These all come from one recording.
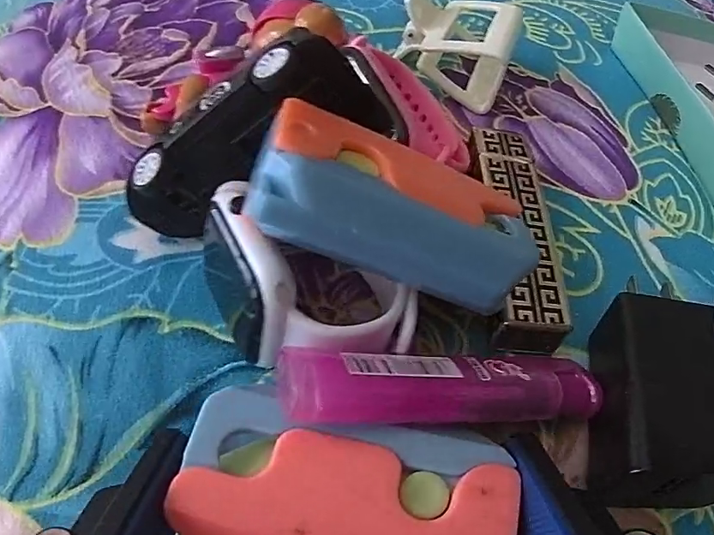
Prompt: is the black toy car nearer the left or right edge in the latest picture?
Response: left

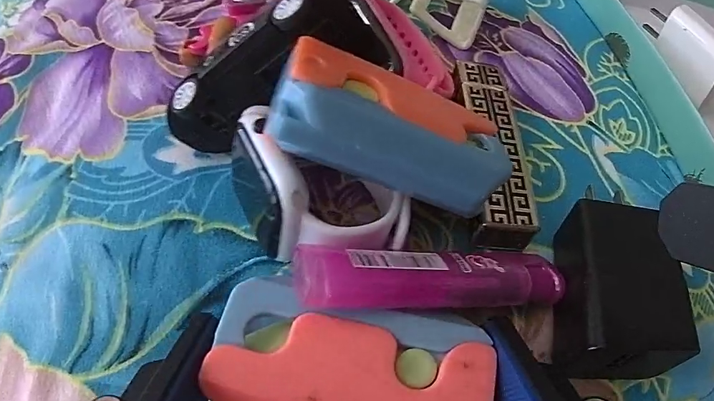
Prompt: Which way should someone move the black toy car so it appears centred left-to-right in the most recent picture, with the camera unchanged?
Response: right

